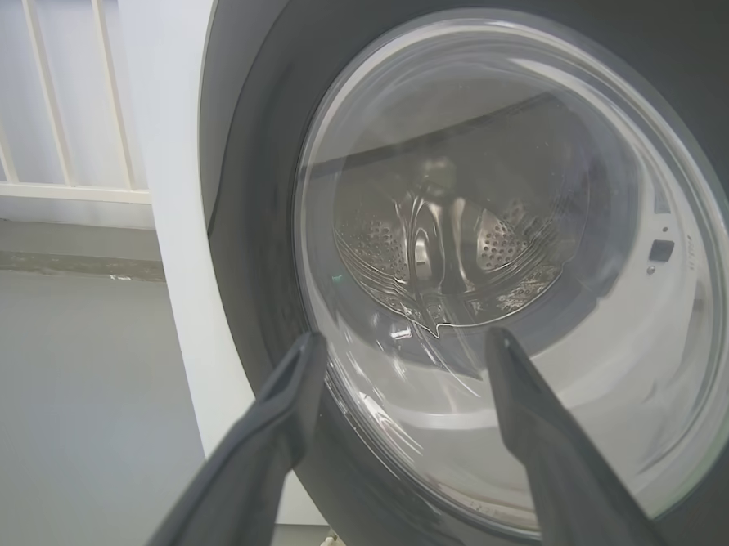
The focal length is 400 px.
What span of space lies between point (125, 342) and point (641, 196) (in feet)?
3.254

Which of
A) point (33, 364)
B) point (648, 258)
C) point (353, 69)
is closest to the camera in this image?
point (353, 69)

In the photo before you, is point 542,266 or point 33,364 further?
point 33,364

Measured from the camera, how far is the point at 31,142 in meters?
1.116

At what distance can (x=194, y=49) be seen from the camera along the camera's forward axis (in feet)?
1.050

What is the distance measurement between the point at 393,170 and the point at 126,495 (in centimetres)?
60.4

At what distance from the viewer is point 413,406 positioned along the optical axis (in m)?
0.447

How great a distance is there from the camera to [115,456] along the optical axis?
0.677 metres

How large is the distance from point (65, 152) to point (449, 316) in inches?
45.58

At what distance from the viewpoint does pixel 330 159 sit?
350mm

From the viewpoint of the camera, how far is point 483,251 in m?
0.416

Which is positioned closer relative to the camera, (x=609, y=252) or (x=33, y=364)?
(x=609, y=252)

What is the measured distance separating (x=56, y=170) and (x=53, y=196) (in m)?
0.072

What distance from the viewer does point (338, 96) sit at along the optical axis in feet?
1.034

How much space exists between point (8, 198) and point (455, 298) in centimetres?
138.6

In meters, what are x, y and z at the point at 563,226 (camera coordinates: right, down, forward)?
(0.200, -0.047, 0.388)

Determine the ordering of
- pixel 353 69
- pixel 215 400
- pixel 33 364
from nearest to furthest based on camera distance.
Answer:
1. pixel 353 69
2. pixel 215 400
3. pixel 33 364

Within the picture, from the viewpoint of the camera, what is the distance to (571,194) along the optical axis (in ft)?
1.217

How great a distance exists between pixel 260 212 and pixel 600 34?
0.297 m

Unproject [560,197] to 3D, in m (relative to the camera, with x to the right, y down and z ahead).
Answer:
(0.190, -0.074, 0.376)

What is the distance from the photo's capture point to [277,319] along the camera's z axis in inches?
14.62

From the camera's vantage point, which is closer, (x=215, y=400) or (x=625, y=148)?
(x=625, y=148)

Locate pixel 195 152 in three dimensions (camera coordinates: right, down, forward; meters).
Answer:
(-0.140, -0.100, 0.355)
